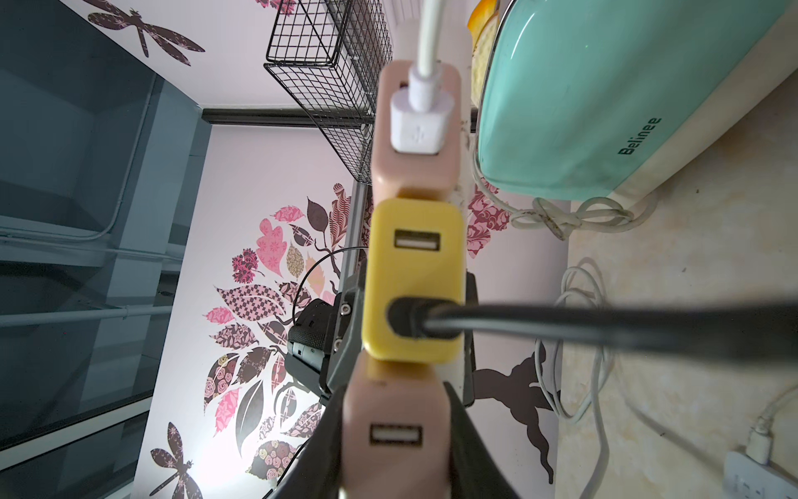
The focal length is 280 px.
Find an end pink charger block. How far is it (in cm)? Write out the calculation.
Location: (395, 415)
Edges: (342, 424), (450, 425)
Apparent size = √((450 − 342)² + (425 − 424)²) = 108 px
Real size ≈ 2.5 cm
Depth = focal length × real size / apparent size = 280 × 2.5 / 108 = 6.5 cm
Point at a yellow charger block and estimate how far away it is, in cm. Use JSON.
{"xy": [414, 277], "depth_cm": 7.0}
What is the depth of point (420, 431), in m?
0.064
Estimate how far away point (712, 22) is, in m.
0.171
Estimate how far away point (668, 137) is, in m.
0.239
